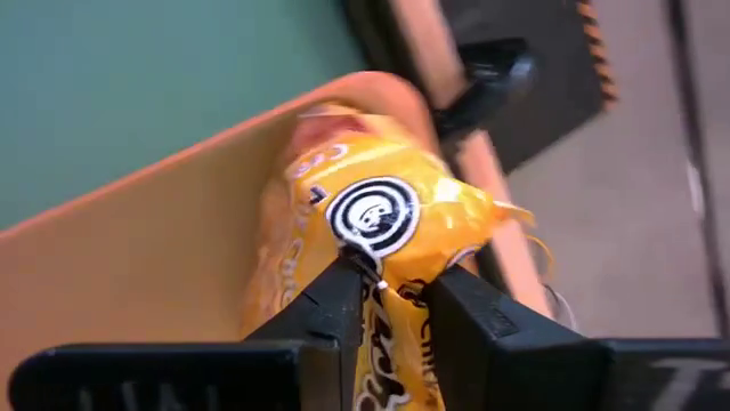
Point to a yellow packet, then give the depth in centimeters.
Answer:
(376, 247), 8.9 centimeters

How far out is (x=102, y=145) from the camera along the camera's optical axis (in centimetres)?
16.3

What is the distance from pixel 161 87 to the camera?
0.163 m

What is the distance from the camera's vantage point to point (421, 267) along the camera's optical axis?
0.087m

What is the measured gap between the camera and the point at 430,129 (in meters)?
0.168

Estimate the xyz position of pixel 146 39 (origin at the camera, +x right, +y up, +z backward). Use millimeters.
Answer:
(-92, 71, -157)

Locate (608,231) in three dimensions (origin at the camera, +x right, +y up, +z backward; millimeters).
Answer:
(672, -67, -1001)

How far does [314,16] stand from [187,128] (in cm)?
7.8

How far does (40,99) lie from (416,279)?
0.172 meters

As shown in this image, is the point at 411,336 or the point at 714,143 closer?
the point at 411,336

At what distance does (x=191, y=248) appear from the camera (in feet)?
0.590

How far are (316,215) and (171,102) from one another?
0.107 metres

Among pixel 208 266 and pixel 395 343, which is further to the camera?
pixel 208 266

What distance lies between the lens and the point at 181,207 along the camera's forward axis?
173 millimetres

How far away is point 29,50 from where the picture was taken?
0.148 metres

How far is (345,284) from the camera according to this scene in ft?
0.261

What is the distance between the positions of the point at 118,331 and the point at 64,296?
0.096 ft

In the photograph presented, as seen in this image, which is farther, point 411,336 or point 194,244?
point 194,244
